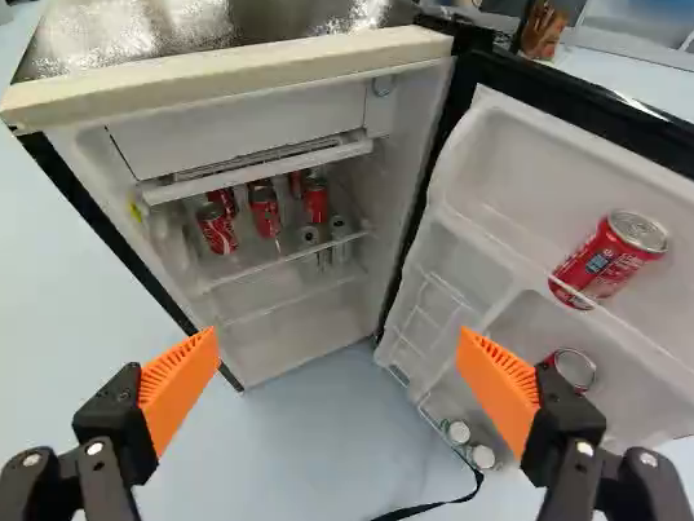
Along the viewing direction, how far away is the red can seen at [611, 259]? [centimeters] Around 28.0 cm.
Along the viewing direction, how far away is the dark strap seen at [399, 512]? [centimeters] Around 71.2 cm.
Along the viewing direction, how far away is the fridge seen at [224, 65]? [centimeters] Around 28.3 cm.
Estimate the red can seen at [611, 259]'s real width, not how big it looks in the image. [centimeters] Around 5.0 cm across.
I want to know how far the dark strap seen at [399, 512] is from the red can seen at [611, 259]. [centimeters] Just about 73.1 cm.
